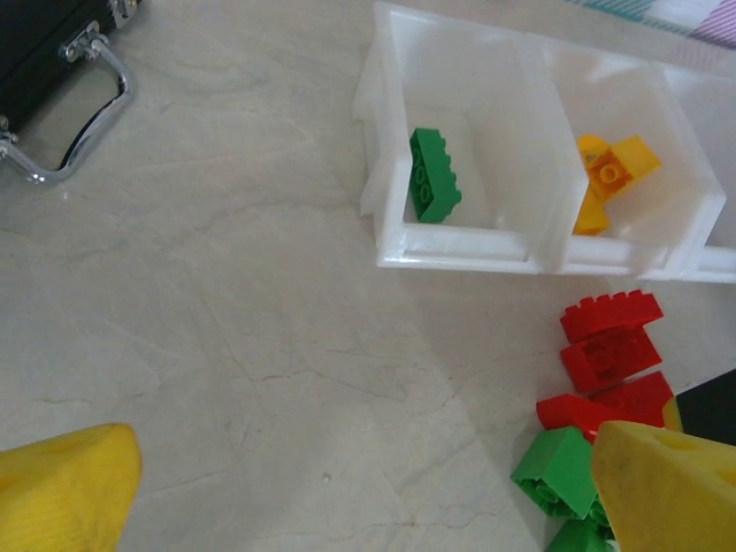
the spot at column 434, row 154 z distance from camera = 32.6 centimeters
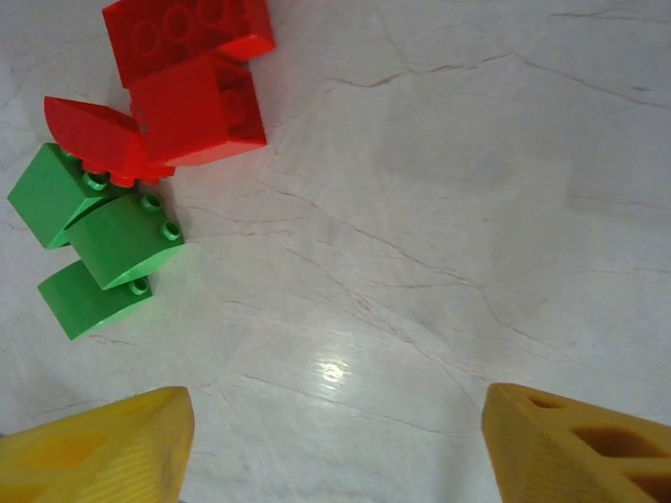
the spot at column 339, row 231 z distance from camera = 17.7 centimeters
